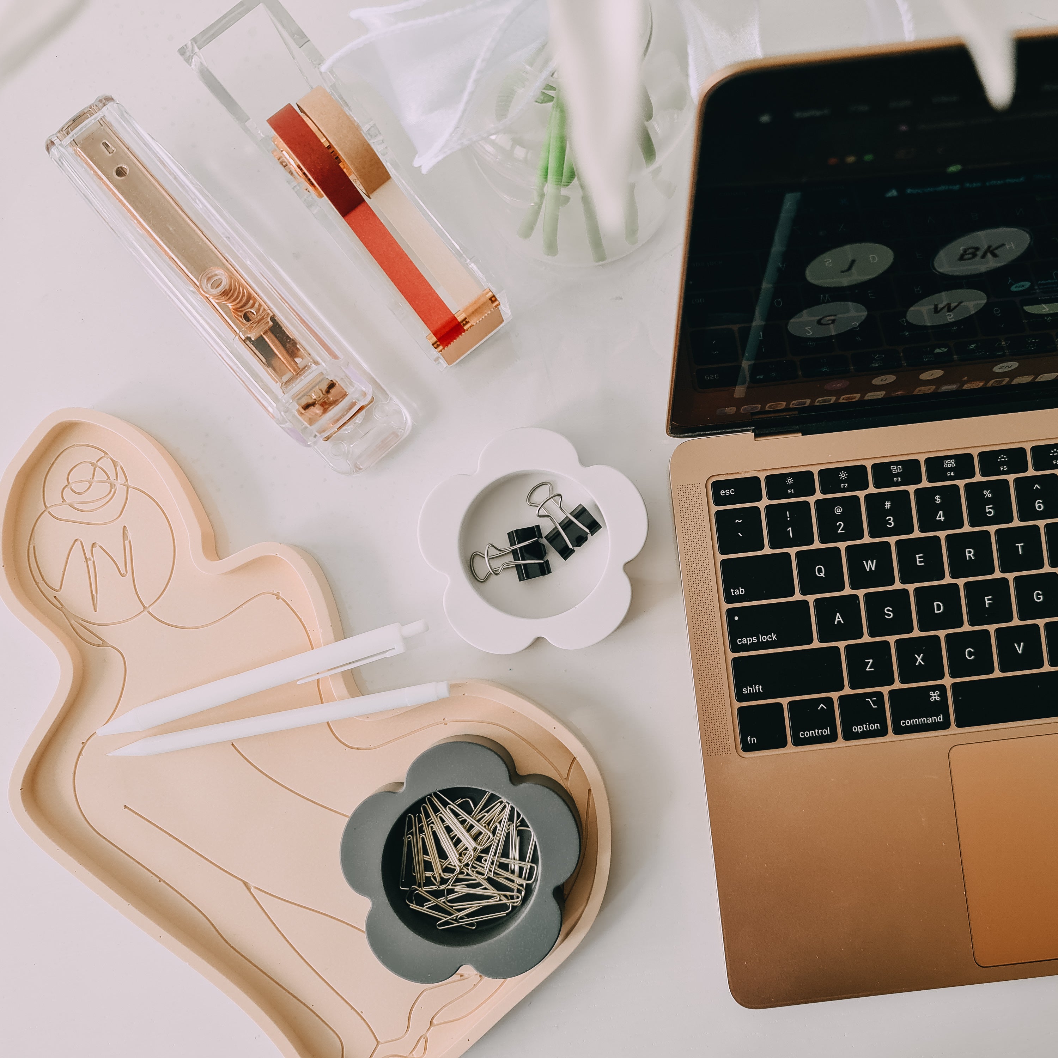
What's the real length of the white pen near (x=285, y=721), longest dimension? (Unit: inches) Number only.
5.3
Need depth of the pile of paper clips near (x=466, y=859) from the camera. (Unit: inches) Number only.
16.5
How wide does the hand have to open to take the pile of paper clips near (x=466, y=859)? (Unit: inches) Number only.
2.1
Distance, the gray flower-shaped dish near (x=417, y=930) to the pile of paper clips near (x=466, y=859)? (Unit: inches) Number only.
1.2
Width of the white pen near (x=285, y=721) please. (Unit: inches) Number only.
0.3
In this picture, how far from the camera is the white pen near (x=285, y=721)? (Unit: inches) Number only.
16.6
I'd like to know the width of the gray flower-shaped dish near (x=417, y=930). (Unit: inches) Number only.
3.5
I'm curious how wide the white flower-shaped dish near (x=504, y=510) is. (Unit: inches) Number only.
3.5
